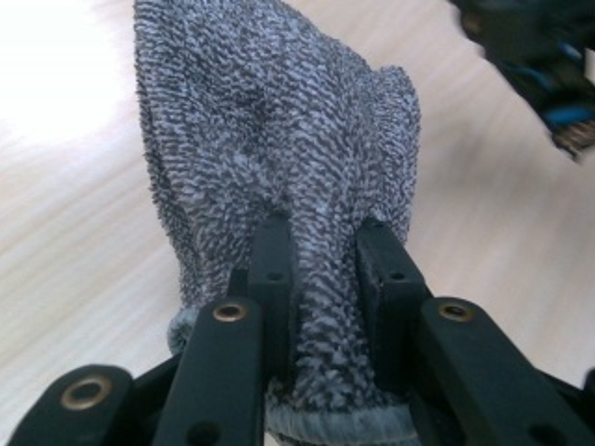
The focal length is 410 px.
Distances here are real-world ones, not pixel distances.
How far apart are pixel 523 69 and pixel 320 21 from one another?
0.735ft

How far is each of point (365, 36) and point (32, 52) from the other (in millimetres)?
255

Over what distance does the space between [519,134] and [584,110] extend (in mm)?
139

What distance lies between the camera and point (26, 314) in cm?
18.1

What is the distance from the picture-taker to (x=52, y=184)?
0.219 m

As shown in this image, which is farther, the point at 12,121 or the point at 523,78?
the point at 12,121

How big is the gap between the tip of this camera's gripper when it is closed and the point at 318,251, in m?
0.024

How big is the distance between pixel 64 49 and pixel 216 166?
252mm

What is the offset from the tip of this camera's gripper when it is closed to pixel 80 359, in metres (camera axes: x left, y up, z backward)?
(0.102, -0.054, -0.062)

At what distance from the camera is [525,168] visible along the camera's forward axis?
0.956 ft

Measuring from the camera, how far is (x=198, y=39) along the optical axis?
10.4cm

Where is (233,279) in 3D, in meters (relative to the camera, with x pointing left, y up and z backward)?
(0.014, -0.012, -0.088)

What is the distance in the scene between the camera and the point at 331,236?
0.092 meters

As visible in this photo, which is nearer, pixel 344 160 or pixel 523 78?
pixel 344 160

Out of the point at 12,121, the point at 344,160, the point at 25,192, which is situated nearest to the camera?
the point at 344,160

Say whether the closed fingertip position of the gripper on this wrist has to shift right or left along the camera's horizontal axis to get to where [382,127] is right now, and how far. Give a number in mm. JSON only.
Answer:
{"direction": "right", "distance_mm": 21}

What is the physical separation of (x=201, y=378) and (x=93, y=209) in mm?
190

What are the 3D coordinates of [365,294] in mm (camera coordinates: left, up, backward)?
(-14, -15, -83)

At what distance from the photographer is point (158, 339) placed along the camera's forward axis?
0.611 feet

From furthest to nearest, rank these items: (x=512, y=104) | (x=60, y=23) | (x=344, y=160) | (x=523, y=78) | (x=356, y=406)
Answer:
(x=512, y=104)
(x=60, y=23)
(x=523, y=78)
(x=344, y=160)
(x=356, y=406)

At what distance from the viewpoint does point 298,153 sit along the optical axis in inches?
3.85

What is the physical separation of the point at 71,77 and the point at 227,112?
0.715 feet

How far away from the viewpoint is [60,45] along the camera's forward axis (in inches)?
10.91

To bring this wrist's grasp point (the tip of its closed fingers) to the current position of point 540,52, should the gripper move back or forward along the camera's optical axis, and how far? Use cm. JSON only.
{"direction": "forward", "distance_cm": 2.7}

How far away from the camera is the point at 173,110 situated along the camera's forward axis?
4.00 inches

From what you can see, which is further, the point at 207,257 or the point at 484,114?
the point at 484,114

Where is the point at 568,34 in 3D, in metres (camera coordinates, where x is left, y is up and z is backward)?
(-0.089, 0.062, -0.135)
